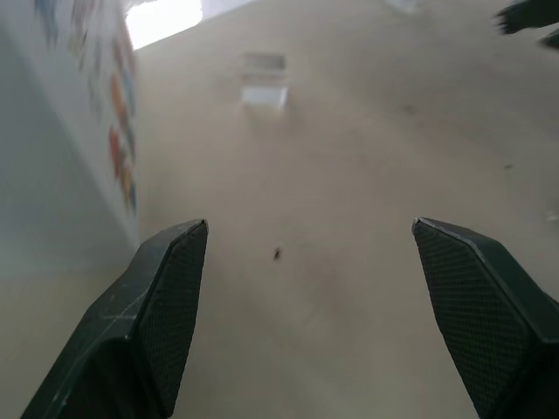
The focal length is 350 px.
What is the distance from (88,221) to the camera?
4.96 inches

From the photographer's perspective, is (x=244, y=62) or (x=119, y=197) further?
(x=244, y=62)

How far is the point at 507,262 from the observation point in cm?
6.8

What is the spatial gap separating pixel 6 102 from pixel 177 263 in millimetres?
55

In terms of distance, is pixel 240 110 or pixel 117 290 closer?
pixel 117 290

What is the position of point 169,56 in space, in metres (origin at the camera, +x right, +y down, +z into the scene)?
(-0.084, -0.116, 0.256)

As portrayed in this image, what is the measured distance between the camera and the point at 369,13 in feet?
1.054

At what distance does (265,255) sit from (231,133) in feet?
0.298

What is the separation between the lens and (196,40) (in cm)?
27.1

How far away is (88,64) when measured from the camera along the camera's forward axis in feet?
0.393

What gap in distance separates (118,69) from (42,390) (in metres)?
0.168

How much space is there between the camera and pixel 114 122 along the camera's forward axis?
0.150 meters

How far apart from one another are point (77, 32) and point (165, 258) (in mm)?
91

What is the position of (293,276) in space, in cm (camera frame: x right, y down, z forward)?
(0.7, 3.3, 16.3)

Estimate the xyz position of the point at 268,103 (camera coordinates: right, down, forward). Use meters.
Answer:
(-0.008, -0.073, 0.237)

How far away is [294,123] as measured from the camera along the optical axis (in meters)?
0.230

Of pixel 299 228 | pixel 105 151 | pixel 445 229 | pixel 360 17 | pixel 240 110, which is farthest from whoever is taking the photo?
pixel 360 17

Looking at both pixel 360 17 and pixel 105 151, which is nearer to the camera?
pixel 105 151

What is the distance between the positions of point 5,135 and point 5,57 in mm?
25

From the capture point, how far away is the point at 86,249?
14.0 centimetres

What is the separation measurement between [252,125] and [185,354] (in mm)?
171

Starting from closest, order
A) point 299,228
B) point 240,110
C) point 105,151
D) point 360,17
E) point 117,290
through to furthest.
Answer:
point 117,290
point 105,151
point 299,228
point 240,110
point 360,17

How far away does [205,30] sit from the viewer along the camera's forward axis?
0.280 meters
